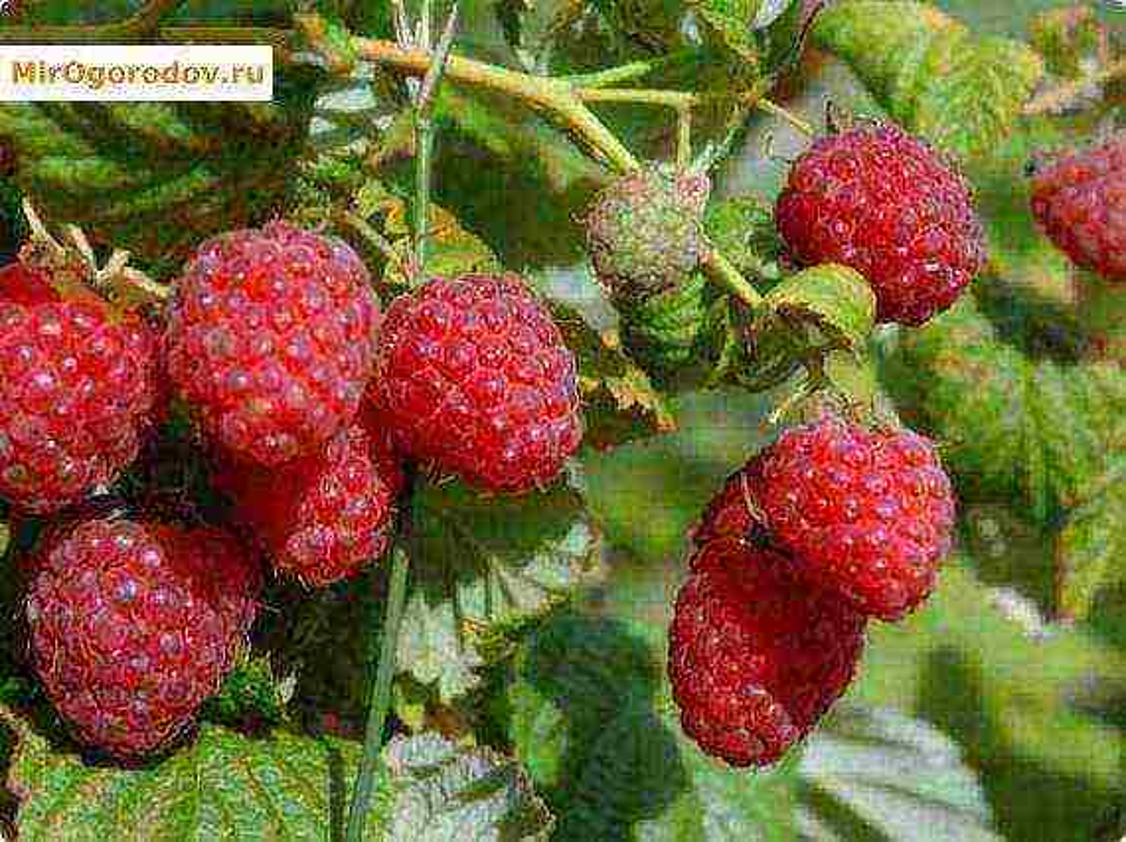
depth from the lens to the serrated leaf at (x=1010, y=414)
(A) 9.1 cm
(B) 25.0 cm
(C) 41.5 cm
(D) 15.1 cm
C
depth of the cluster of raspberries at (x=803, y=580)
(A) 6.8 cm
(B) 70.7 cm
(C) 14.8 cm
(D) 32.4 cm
D
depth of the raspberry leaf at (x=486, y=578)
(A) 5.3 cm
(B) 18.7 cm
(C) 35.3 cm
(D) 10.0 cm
C
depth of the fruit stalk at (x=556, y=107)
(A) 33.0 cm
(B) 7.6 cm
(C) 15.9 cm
A
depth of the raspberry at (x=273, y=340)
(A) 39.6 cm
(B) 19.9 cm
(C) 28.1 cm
C
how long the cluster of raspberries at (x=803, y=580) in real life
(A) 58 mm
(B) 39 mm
B
